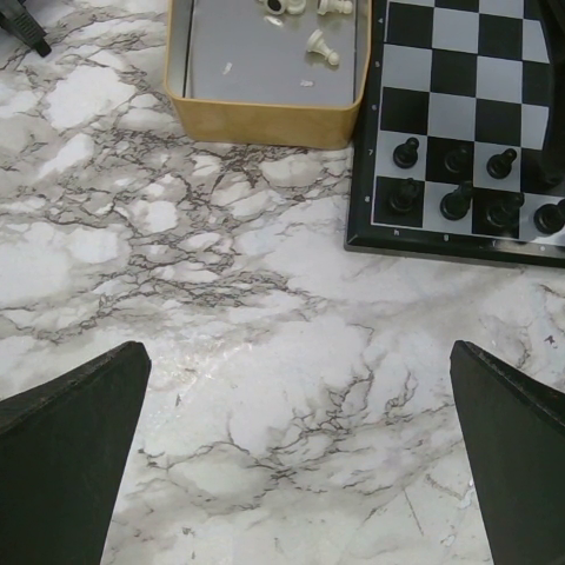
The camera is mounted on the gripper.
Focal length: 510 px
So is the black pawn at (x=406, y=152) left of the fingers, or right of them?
right
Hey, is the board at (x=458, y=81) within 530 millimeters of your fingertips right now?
yes
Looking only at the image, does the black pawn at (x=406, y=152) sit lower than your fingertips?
no
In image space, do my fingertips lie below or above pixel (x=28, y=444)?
above
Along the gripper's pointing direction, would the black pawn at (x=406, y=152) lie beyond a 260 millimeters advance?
no
